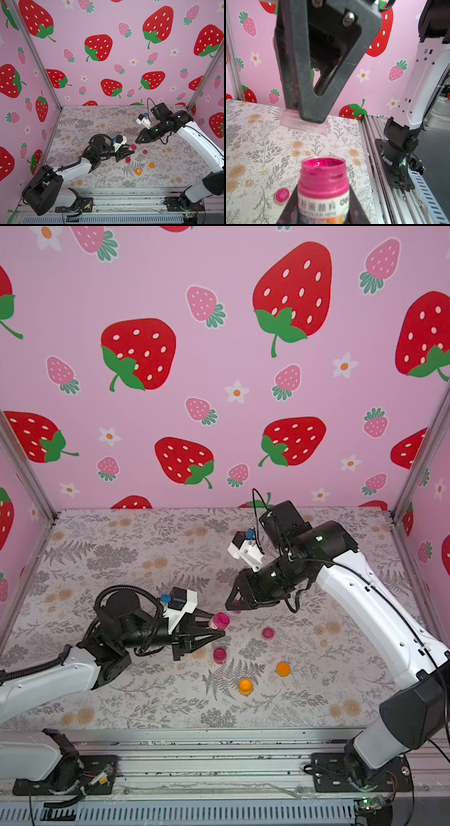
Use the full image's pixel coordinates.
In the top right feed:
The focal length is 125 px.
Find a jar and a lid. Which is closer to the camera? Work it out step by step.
Jar: pixel (324, 180), depth ≈ 6.2 cm
Lid: pixel (303, 123), depth ≈ 8.7 cm
Compare the depths: 6.2 < 8.7
Closer to the camera: jar
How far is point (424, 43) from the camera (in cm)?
28.1
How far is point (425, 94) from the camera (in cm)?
29.7
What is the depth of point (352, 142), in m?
0.476
